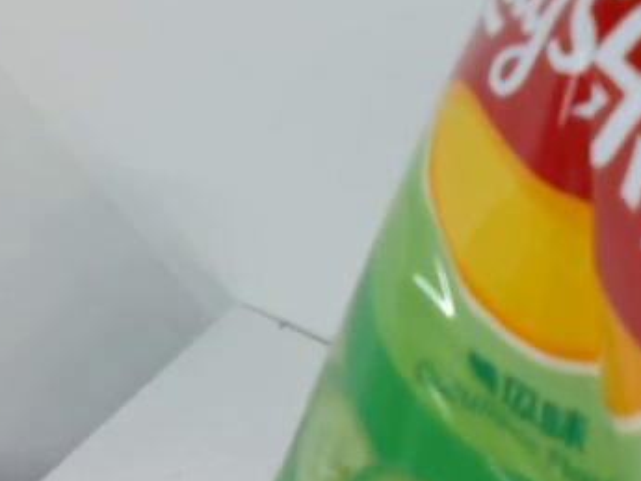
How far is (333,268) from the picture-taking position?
780 millimetres

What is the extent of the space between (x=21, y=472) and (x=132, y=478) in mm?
273

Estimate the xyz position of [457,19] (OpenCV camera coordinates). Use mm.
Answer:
(49, -79, 416)

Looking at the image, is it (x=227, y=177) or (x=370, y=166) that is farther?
(x=227, y=177)

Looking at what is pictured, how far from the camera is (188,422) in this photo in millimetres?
1023

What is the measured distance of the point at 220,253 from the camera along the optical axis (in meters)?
1.009

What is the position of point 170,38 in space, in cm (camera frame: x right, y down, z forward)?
(-9.1, -12.2, 68.5)

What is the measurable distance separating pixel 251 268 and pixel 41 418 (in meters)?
0.399

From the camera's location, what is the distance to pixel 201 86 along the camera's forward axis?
0.702 m

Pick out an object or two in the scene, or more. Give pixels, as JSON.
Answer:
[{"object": "chip bag", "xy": [602, 270]}]

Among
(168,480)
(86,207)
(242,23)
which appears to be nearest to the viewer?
(242,23)

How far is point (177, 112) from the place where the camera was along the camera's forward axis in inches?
30.82

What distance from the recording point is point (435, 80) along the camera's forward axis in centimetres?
46.6

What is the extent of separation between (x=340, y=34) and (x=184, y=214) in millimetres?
524

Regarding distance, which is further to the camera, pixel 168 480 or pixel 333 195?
pixel 168 480

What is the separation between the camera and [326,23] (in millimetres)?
506

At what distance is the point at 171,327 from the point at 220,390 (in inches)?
10.01

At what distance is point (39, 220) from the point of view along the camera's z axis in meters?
1.190
